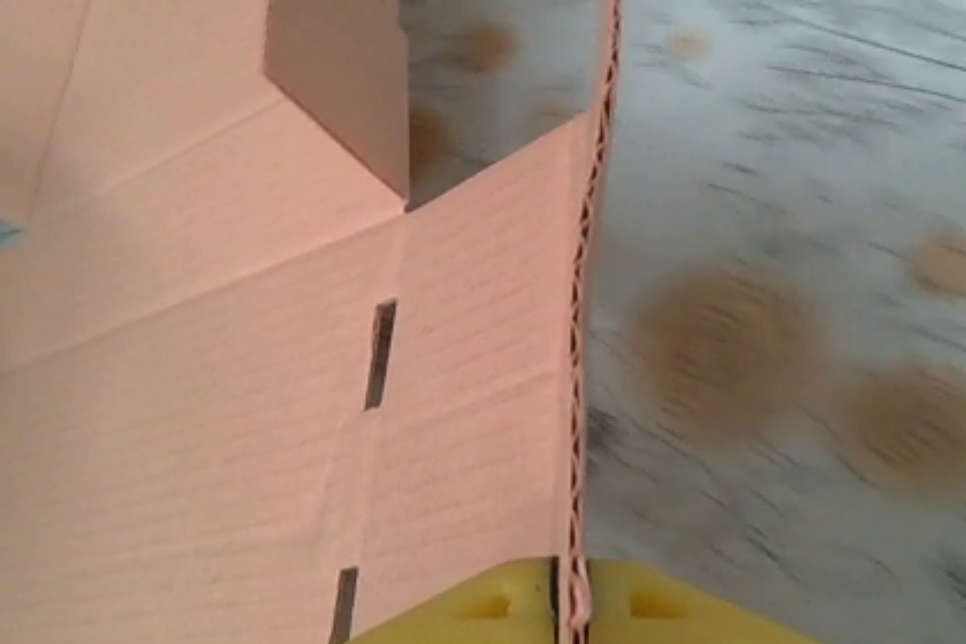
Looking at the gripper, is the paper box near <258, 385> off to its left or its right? I'm going with left.
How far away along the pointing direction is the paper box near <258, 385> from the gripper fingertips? That'd be 7.3 centimetres.
